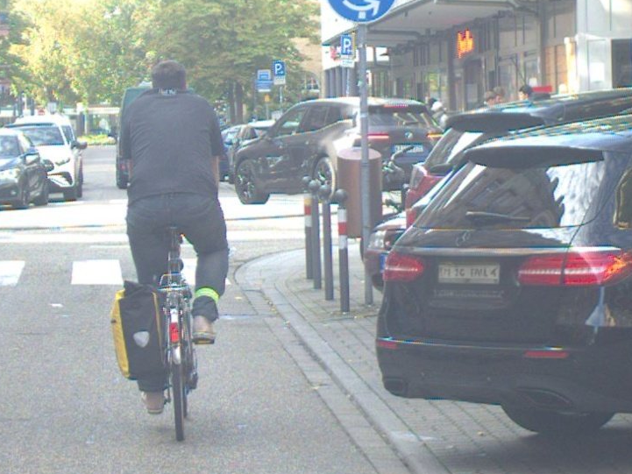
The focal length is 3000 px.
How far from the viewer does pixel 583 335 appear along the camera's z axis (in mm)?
12341

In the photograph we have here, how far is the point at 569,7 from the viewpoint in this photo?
56.1m

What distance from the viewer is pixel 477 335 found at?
507 inches

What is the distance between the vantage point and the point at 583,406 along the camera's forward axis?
40.4 ft

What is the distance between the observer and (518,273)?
12783 millimetres
